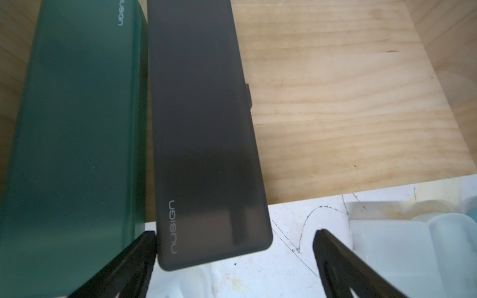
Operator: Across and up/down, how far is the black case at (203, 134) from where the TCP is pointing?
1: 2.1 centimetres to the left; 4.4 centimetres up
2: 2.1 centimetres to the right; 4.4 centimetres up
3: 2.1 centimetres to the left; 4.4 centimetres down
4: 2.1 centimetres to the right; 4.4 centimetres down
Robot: 1
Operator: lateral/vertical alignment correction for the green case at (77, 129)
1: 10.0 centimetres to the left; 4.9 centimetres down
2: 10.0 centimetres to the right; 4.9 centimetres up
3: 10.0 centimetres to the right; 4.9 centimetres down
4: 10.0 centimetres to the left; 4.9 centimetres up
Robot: 4
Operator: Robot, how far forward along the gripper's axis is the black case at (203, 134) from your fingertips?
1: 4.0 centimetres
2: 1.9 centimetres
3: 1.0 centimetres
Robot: 1
